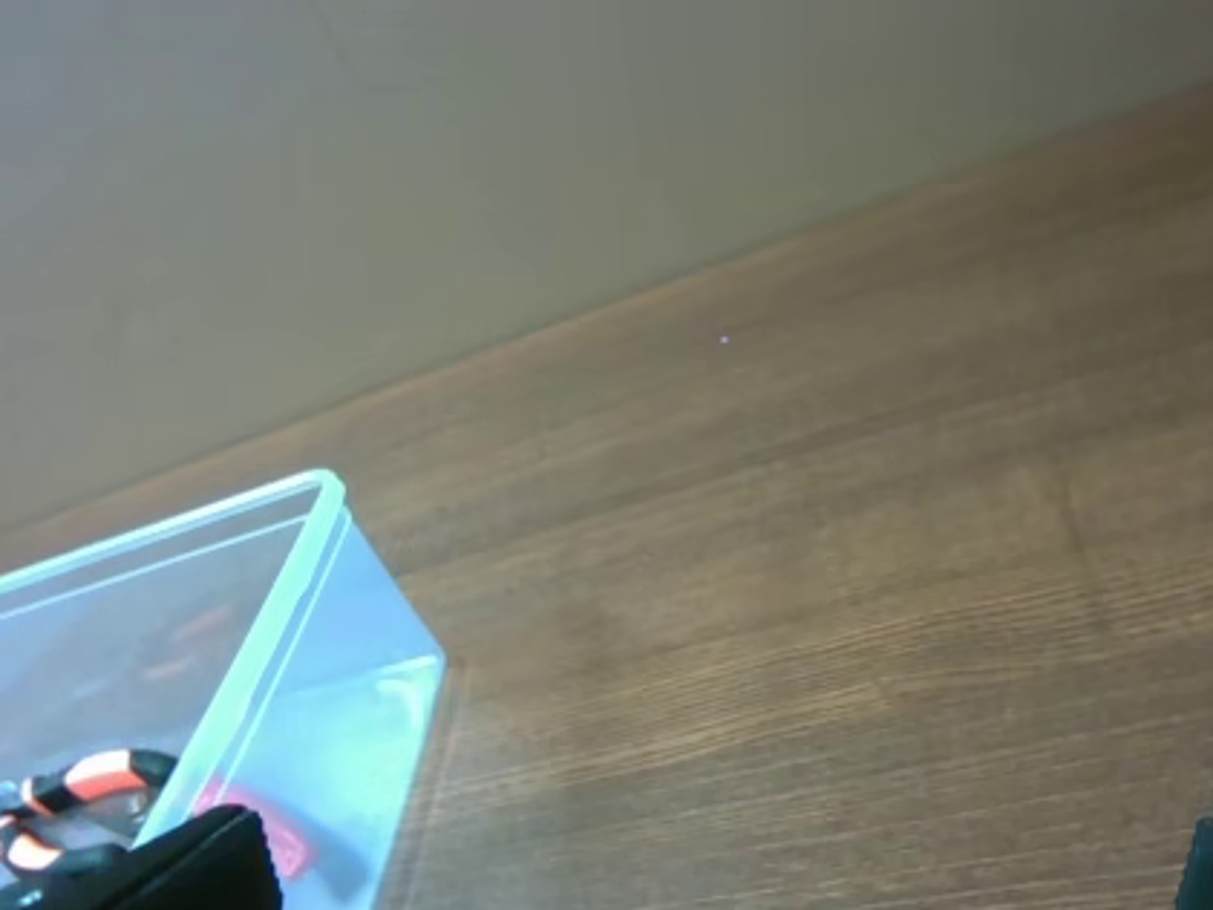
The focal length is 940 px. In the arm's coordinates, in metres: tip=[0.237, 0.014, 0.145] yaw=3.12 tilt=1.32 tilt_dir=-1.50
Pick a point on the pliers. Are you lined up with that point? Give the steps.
Pliers: at (122, 773)
Spot straight below the gripper: below the picture
Error right in the picture ~ -0.340 m
Error up in the picture ~ 0.188 m
Picture right, in the arm's axes = (cos(yaw), sin(yaw)) = (cos(3.12), sin(3.12)) = (-1.000, 0.022)
Picture up, in the arm's axes = (-sin(yaw), cos(yaw)) = (-0.022, -1.000)
Move = error right * picture right + error up * picture up = -0.340 * (-1.000, 0.022) + 0.188 * (-0.022, -1.000) = (0.336, -0.195) m
Target = tip + move = (0.237, 0.014) + (0.336, -0.195) = (0.573, -0.181) m
Length of the move = sqrt(0.336**2 + (-0.195)**2) = 0.388 m
Lined up (within 0.02 m)? 0.388 >= 0.02, so no
